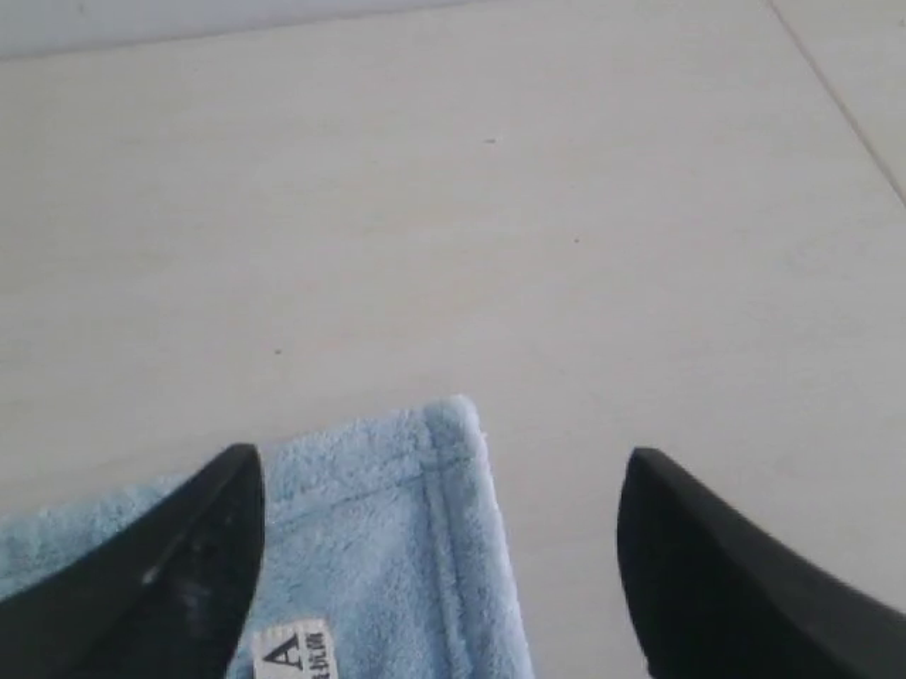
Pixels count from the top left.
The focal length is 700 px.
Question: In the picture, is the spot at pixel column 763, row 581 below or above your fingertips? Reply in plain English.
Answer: The spot at pixel column 763, row 581 appears below the fingertips in the picture.

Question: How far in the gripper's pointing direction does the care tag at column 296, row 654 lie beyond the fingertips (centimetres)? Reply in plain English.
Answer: The along-axis distance from the fingertips to the care tag at column 296, row 654 works out to 4.7 centimetres.

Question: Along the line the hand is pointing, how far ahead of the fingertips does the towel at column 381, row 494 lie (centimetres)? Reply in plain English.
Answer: Counting only the direction the gripper points, the towel at column 381, row 494 is ahead of the jaw tips by 8.0 centimetres.

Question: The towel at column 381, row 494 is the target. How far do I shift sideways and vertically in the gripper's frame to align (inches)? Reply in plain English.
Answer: In the end effector's frame, pointing the fingers straight at the towel at column 381, row 494 calls for a shift of 0.8 inches left and 2.2 inches down.

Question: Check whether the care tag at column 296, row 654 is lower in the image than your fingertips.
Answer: Yes.

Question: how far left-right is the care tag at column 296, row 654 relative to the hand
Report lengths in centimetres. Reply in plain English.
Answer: The lateral move that lines the hand up with the care tag at column 296, row 654 is 4.1 centimetres left.

